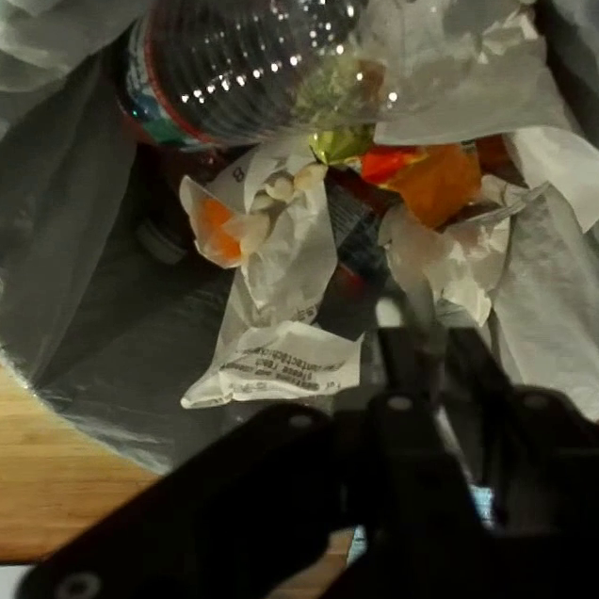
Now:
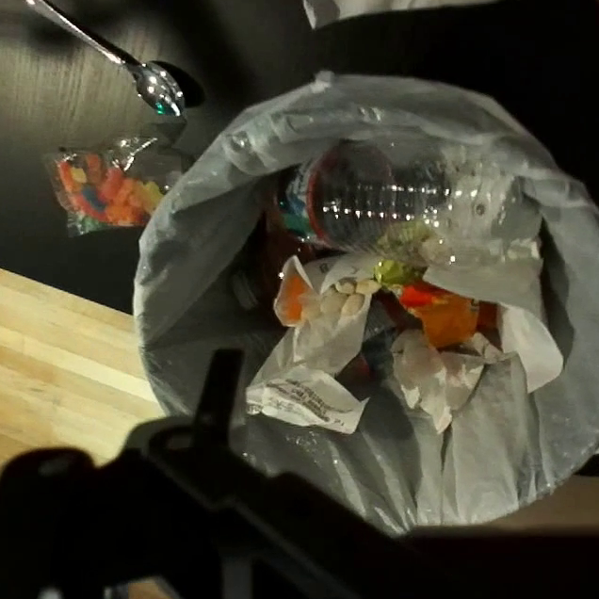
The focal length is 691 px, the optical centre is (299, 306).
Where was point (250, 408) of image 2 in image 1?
[215, 401]
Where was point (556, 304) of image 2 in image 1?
[585, 96]
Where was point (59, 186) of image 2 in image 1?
out of view
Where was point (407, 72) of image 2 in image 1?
out of view
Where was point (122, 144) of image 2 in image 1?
out of view
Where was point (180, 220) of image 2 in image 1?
out of view
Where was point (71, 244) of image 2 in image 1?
out of view
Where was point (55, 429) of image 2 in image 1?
hidden
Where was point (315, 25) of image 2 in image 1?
out of view
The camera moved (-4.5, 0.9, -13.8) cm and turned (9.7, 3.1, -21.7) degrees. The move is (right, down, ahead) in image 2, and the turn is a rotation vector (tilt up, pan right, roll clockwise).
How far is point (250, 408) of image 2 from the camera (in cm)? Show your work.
Match in image 1: (215, 401)
Lens distortion: small
With the camera's turn undone = (215, 401) rotated by (-9.7, -3.1, 21.7) degrees = (121, 475)
Parallax in x = 121 - 250 = -129 px
Pixels from centre = 121 - 299 = -178 px
Depth = (focal length * move right - pixels from centre * move ahead) / parallax = (691 * (-4.5) - (-178) * (-13.8)) / (-129) = (-3109.5 - 2456.4) / (-129) = -5565.9 / (-129) = 43.1 cm
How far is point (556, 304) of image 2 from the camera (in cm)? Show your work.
Match in image 1: (585, 96)
Lens distortion: small
With the camera's turn undone = (585, 96) rotated by (-9.7, -3.1, 21.7) degrees = (570, 326)
Parallax in y = 326 - 304 = 22 px
Pixels from centre = 326 - 306 = 20 px
Depth = (focal length * move down - pixels from centre * move ahead) / parallax = (691 * 0.9 - 20 * (-13.8)) / 22 = (621.9 - (-276)) / 22 = 897.9 / 22 = 40.8 cm
